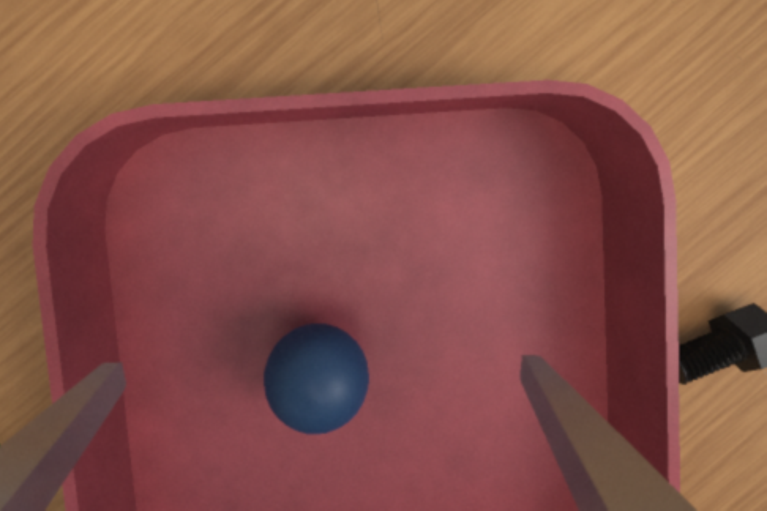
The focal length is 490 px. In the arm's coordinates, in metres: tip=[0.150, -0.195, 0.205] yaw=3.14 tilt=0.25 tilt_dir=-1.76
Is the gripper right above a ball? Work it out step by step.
Ball: at (316, 379)
Going straight down, the gripper lands at: (331, 268)
Offset right in the image ≈ -0.005 m
Offset up in the image ≈ -0.033 m
Image right, in the arm's axes = (cos(yaw), sin(yaw)) = (cos(3.14), sin(3.14)) = (-1.000, 0.002)
Image up, in the arm's axes = (-sin(yaw), cos(yaw)) = (-0.002, -1.000)
Move = offset right · image right + offset up · image up = -0.005 · (-1.000, 0.002) + (-0.033) · (-0.002, -1.000) = (0.005, 0.033) m
New position = tip + move = (0.150, -0.195) + (0.005, 0.033) = (0.155, -0.162) m
Distance to move = √(0.005² + 0.033²) = 0.033 m
Lined up (within 0.02 m)? 0.033 ≥ 0.02, so no
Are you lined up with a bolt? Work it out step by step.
Bolt: at (726, 344)
Going straight down, the gripper lands at: (331, 268)
Offset right in the image ≈ 0.172 m
Offset up in the image ≈ -0.037 m
Image right, in the arm's axes = (cos(yaw), sin(yaw)) = (cos(3.14), sin(3.14)) = (-1.000, 0.002)
Image up, in the arm's axes = (-sin(yaw), cos(yaw)) = (-0.002, -1.000)
Move = offset right · image right + offset up · image up = 0.172 · (-1.000, 0.002) + (-0.037) · (-0.002, -1.000) = (-0.172, 0.037) m
New position = tip + move = (0.150, -0.195) + (-0.172, 0.037) = (-0.022, -0.158) m
Distance to move = √((-0.172)² + 0.037²) = 0.176 m
Lined up (within 0.02 m)? 0.176 ≥ 0.02, so no
